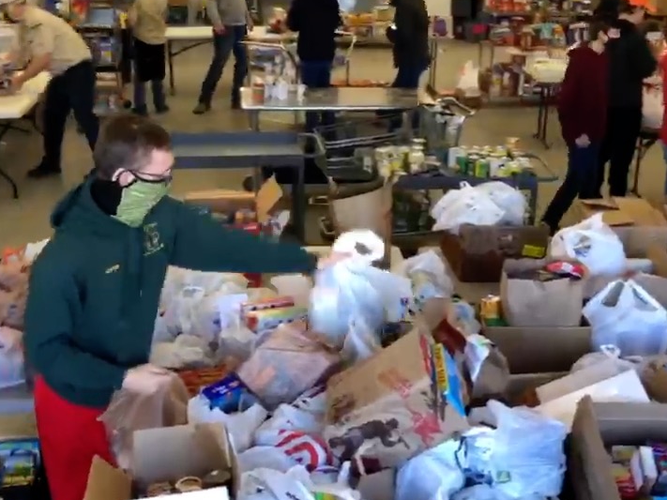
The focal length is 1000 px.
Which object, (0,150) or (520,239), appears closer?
(520,239)

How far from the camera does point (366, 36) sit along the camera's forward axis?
10.8m

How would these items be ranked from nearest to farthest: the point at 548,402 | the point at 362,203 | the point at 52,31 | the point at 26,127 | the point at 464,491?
the point at 464,491, the point at 548,402, the point at 362,203, the point at 52,31, the point at 26,127

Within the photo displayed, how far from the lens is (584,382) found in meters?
2.44

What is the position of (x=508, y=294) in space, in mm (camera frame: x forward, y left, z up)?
(2809, -495, -124)

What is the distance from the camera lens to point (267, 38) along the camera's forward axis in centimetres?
900

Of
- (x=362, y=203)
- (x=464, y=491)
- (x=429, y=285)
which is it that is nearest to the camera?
(x=464, y=491)

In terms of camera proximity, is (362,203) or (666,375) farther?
(362,203)

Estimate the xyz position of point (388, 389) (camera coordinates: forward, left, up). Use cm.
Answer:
(210, -12, -29)

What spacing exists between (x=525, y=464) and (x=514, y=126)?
7003 millimetres

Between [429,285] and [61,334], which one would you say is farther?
[429,285]

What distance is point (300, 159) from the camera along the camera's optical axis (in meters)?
5.28

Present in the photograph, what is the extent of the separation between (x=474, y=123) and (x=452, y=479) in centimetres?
709

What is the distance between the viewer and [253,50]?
8.28m

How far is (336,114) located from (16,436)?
354 centimetres

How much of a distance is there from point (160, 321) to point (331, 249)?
22.7 inches

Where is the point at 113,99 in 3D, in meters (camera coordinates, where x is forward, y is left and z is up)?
(9.13, 1.95, 1.33)

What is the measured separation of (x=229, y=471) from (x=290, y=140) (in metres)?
3.81

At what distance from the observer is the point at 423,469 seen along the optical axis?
2031 mm

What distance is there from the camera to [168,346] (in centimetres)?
283

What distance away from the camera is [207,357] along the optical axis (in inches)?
111

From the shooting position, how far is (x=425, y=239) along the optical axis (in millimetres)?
4588

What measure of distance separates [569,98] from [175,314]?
3.21 meters
